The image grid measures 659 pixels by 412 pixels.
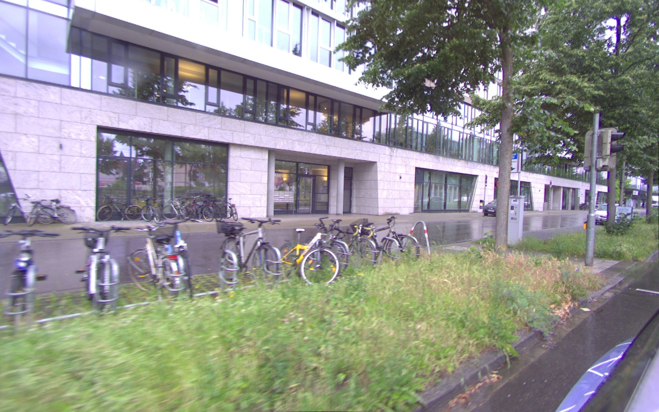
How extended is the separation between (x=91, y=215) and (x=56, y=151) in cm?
252

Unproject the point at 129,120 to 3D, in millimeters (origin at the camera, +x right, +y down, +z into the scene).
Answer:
(-7947, -3188, 13837)

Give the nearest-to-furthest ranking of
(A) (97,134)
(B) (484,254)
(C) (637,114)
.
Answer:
1. (B) (484,254)
2. (C) (637,114)
3. (A) (97,134)

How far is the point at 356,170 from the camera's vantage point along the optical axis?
988 inches

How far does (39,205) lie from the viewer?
1189cm

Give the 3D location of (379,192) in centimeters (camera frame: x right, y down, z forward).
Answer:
(378, -66, 2371)

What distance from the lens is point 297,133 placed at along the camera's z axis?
19.1 meters

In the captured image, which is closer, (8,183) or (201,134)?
(8,183)

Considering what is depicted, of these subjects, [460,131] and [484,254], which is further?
[460,131]

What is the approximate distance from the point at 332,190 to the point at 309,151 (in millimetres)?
4861

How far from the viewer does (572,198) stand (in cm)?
5353

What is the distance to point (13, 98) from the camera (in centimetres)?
1160

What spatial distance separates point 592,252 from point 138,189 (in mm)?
20726

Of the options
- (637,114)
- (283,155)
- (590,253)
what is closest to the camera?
(590,253)

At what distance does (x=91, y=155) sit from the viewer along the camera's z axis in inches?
514

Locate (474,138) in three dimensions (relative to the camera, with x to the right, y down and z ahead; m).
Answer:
(14.25, -5.84, 32.60)

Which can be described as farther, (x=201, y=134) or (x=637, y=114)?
(x=201, y=134)

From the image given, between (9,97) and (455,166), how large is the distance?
2896cm

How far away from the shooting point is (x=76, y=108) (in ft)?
41.7

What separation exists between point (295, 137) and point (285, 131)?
70cm

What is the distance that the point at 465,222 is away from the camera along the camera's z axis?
66.0 feet

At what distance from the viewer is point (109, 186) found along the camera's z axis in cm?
2051

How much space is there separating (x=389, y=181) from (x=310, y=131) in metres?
7.41
